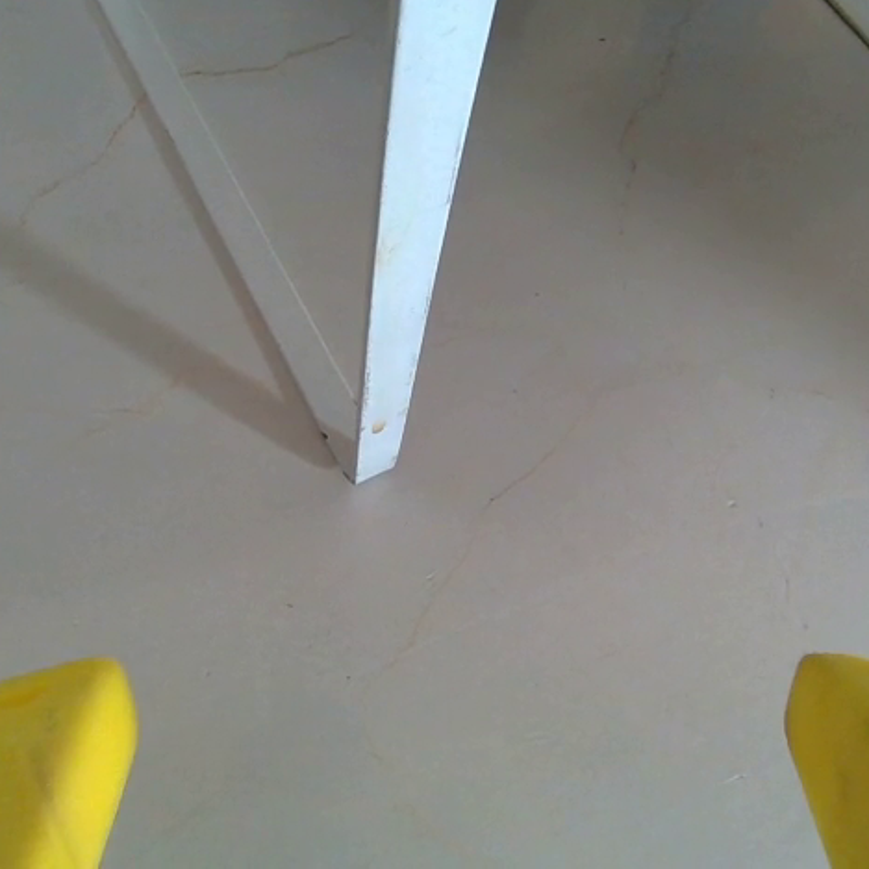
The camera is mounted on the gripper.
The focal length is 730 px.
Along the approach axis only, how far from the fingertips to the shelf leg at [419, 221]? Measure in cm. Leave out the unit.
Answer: 3.2
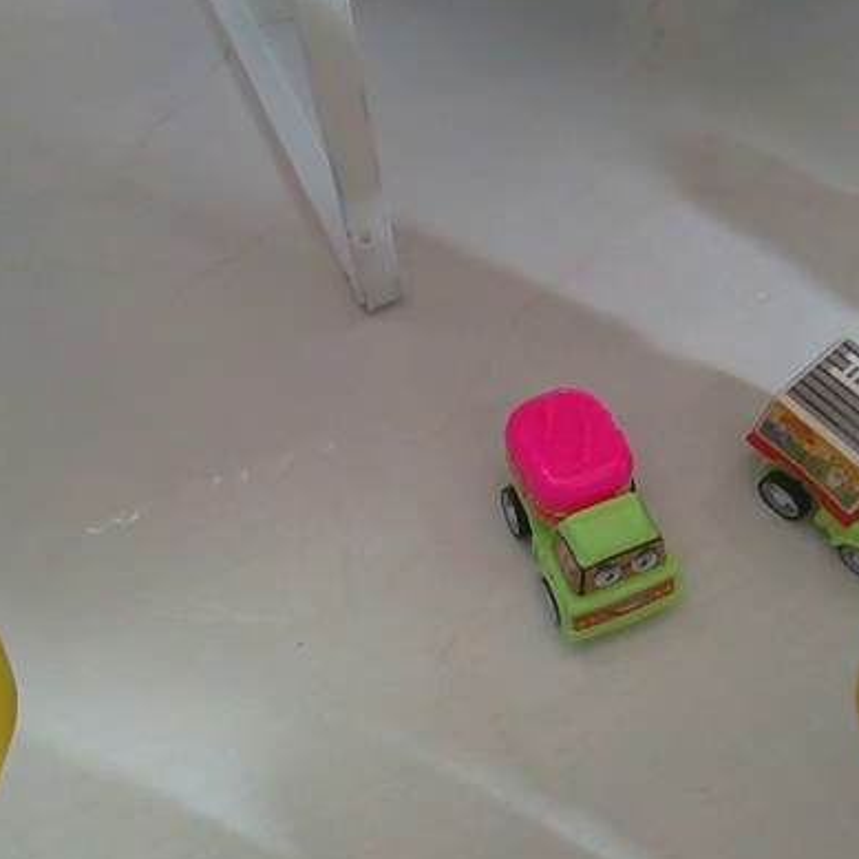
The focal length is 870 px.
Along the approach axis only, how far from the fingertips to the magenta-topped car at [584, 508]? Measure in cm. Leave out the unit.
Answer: 8.8
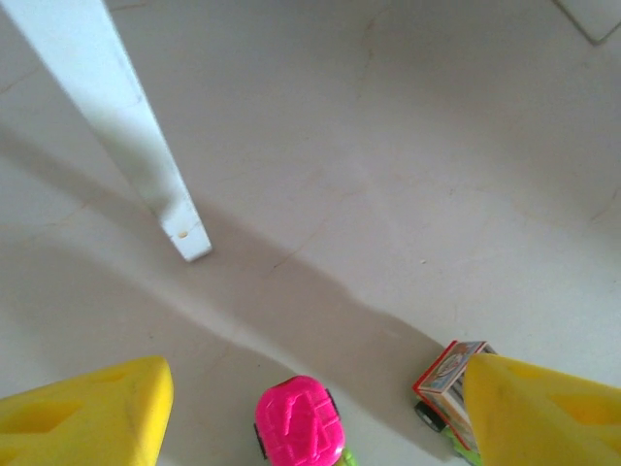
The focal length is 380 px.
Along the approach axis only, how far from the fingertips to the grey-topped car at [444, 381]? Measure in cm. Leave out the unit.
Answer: 2.6
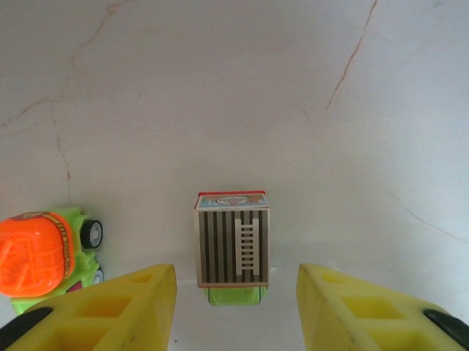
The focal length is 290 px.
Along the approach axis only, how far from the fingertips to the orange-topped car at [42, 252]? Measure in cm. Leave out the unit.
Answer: 0.9
